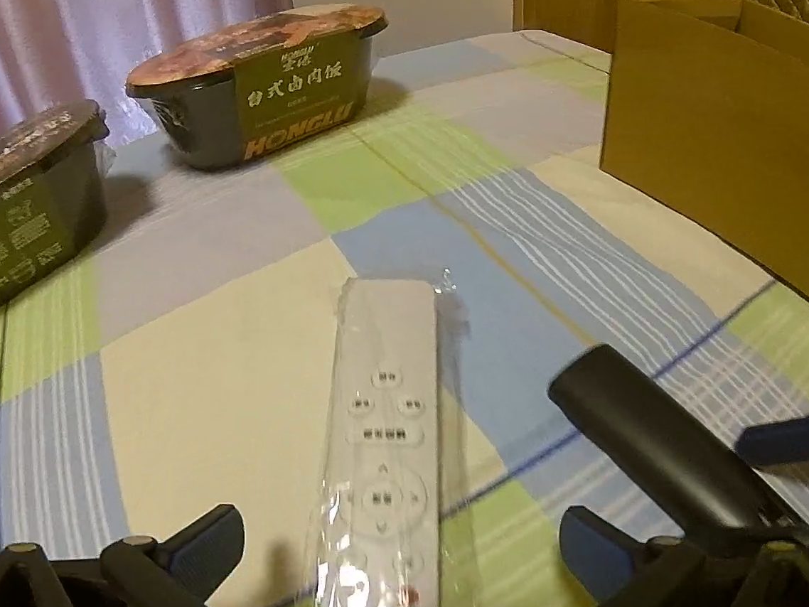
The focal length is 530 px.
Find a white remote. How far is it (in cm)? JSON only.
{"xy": [385, 442], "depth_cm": 19.4}
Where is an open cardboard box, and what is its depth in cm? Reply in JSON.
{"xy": [770, 129], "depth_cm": 20.8}
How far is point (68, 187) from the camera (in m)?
0.27
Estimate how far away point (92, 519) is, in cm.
19.1
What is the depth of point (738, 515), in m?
0.16
